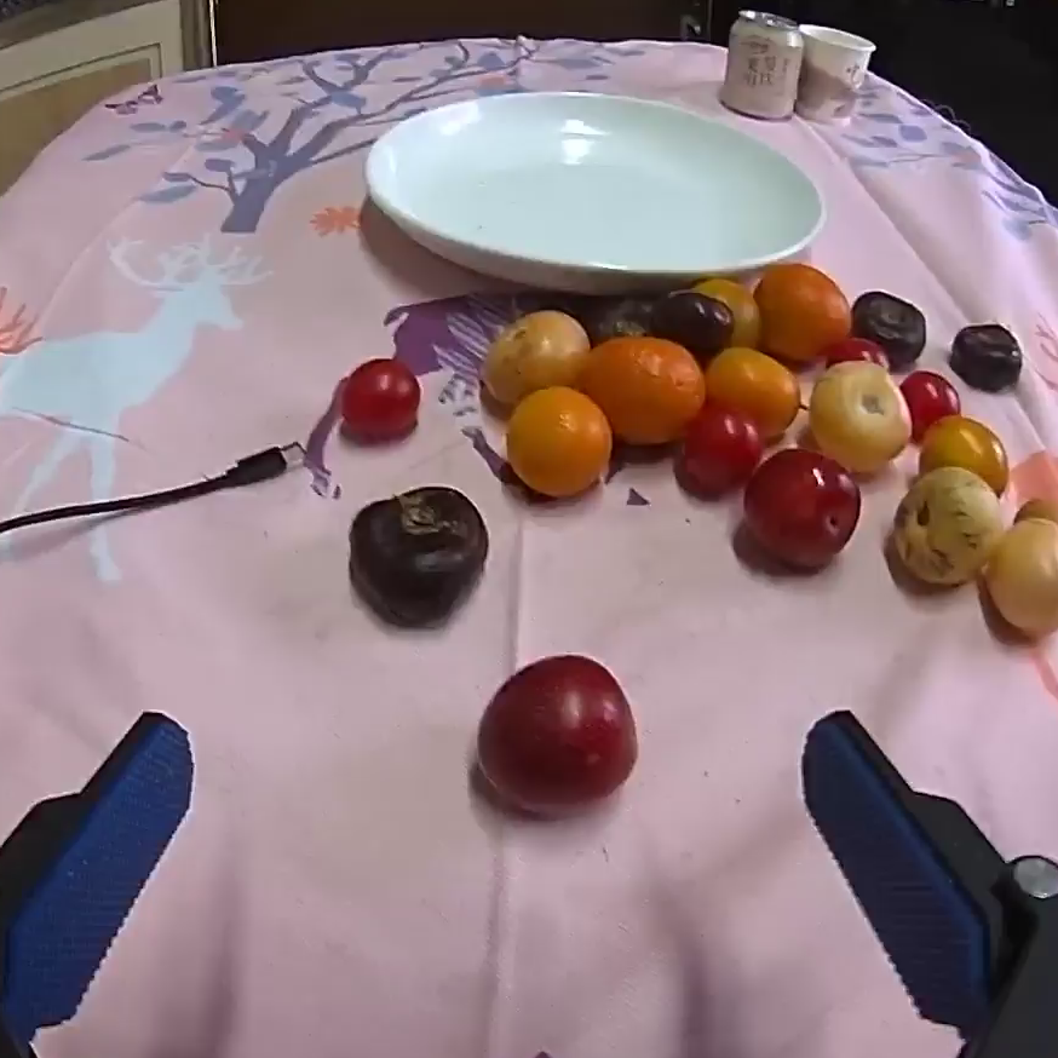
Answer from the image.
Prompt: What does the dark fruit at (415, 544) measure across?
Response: Close to 0.042 metres.

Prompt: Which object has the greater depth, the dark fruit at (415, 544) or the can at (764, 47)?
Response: The can is further.

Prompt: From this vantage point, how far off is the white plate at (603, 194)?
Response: 0.410 metres from the camera.

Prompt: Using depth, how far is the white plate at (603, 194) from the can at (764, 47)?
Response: That's roughly 0.270 metres.

